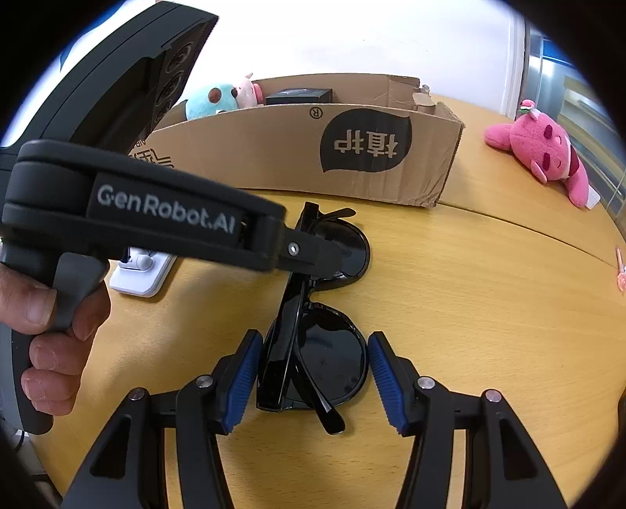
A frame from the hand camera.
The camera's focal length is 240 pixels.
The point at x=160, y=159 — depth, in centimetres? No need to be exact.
21
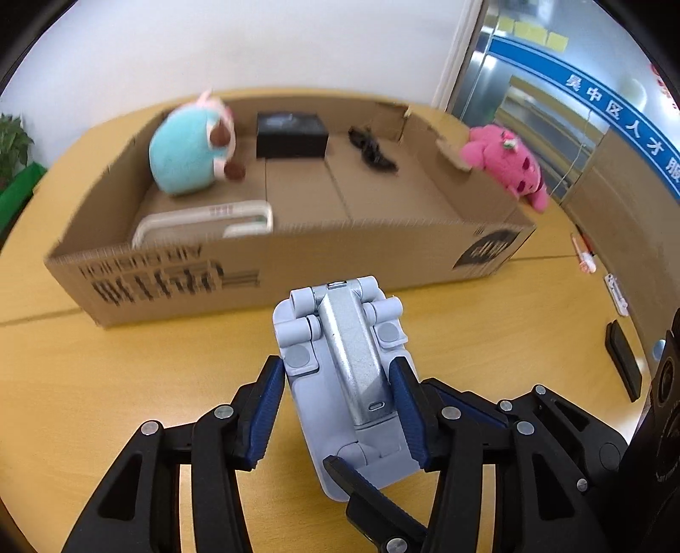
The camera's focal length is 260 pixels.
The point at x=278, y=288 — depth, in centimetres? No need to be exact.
19
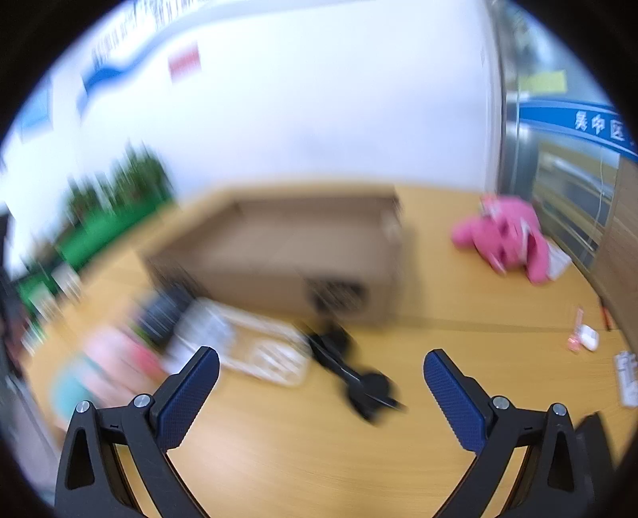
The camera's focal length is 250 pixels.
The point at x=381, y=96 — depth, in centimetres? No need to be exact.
75
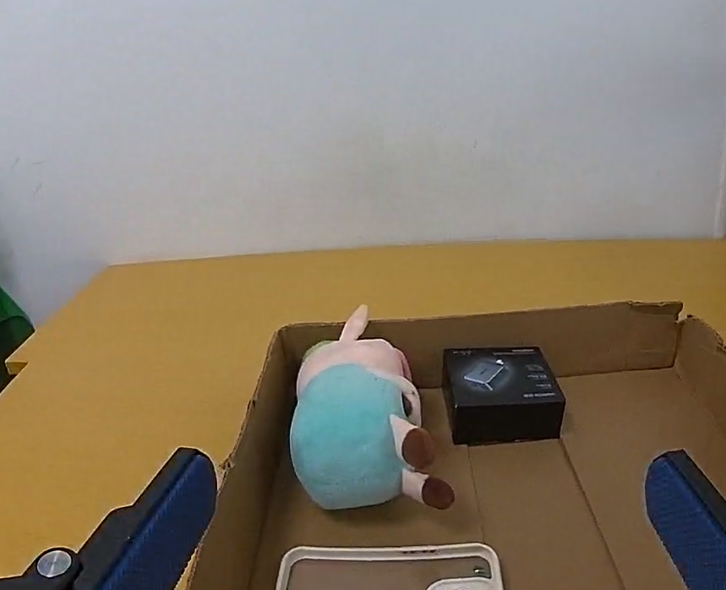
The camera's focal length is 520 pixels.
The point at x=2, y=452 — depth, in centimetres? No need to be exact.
45
